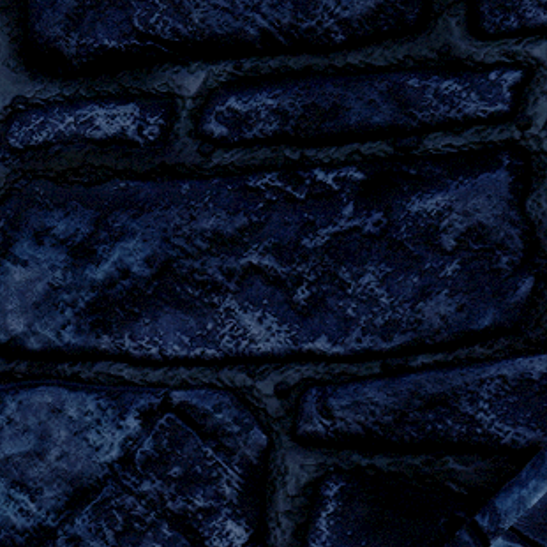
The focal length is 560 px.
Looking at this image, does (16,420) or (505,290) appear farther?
(16,420)

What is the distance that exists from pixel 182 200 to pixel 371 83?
510 mm

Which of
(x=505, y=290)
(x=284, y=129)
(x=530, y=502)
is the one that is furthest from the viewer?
(x=284, y=129)

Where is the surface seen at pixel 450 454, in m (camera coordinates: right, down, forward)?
(0.37, 0.38, 1.11)

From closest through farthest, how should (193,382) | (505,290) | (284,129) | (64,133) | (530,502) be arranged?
(530,502)
(505,290)
(193,382)
(284,129)
(64,133)

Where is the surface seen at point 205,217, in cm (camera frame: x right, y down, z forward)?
(-15, -12, 134)

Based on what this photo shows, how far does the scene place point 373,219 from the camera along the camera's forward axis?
1260 mm

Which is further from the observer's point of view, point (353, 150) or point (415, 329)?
point (353, 150)

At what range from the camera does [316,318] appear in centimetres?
124

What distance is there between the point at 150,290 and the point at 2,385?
0.40m

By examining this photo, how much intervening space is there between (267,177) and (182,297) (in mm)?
334

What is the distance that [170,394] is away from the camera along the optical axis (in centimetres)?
126

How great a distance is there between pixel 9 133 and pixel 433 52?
1.02 m

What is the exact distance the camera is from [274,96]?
1.37 metres

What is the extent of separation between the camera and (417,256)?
1.22m

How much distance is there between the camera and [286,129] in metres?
1.35

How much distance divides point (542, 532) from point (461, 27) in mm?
1105

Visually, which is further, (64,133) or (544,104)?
(64,133)

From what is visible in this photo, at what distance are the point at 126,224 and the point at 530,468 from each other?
40.7 inches

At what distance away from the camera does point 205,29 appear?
1.44 metres

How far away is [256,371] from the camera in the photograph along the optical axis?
124cm

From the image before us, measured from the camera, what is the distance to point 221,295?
50.8 inches

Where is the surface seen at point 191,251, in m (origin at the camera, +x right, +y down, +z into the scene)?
(-0.18, -0.04, 1.33)
